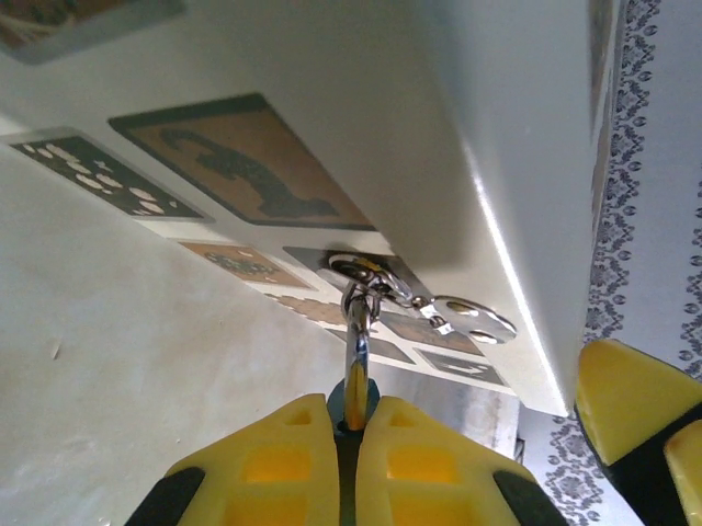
Q1. Distance of the spot at pixel (267,324) from the lens? Round it. Say it as you would aloud.
A1. Fourteen centimetres

Q2. Distance of the spot at pixel (649,500) from the lens? Round it. Say it as you would aloud.
A2. Twenty centimetres

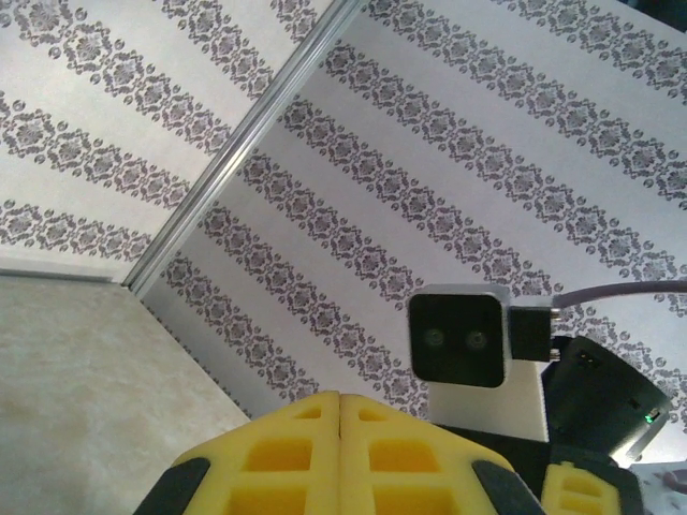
Q3. Distance of the spot at pixel (112,477) from the lens? Round it. Say it as you would aloud.
A3. Forty-five centimetres

Q4. Distance of the spot at pixel (152,369) from the lens? Round it. Say it as you would aloud.
A4. Sixty-six centimetres

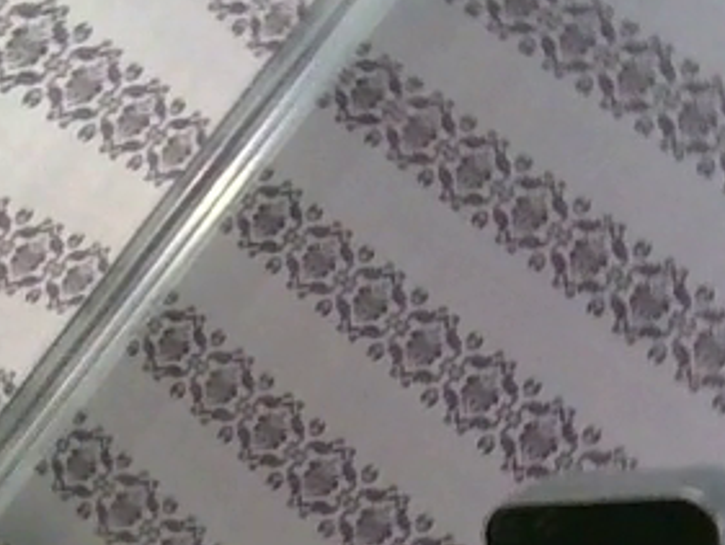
Q5. Distance of the spot at pixel (370,404) from the lens? Round it. Say it as you would aloud.
A5. Eighty-one centimetres

Q6. Distance of the spot at pixel (512,161) from the lens? Round it. Say it as you would aloud.
A6. Eighty-two centimetres

